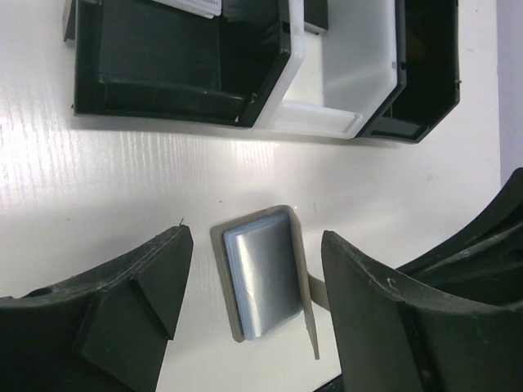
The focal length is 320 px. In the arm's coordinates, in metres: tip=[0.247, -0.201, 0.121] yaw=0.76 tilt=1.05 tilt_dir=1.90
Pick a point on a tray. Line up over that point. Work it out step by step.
Tray: at (326, 124)
Where the gripper would land: (171, 222)
Offset right in the image ≈ 0.127 m
Offset up in the image ≈ 0.085 m
Image right, in the arm's axes = (cos(yaw), sin(yaw)) = (cos(0.76), sin(0.76)) = (0.725, 0.689)
Image up, in the arm's axes = (-sin(yaw), cos(yaw)) = (-0.689, 0.725)
Move = offset right * image right + offset up * image up = 0.127 * (0.725, 0.689) + 0.085 * (-0.689, 0.725) = (0.034, 0.149) m
New position = tip + move = (0.247, -0.201) + (0.034, 0.149) = (0.281, -0.052) m
Distance to move = sqrt(0.034^2 + 0.149^2) = 0.153 m
Lined up before moving (within 0.02 m)? 0.153 >= 0.02, so no
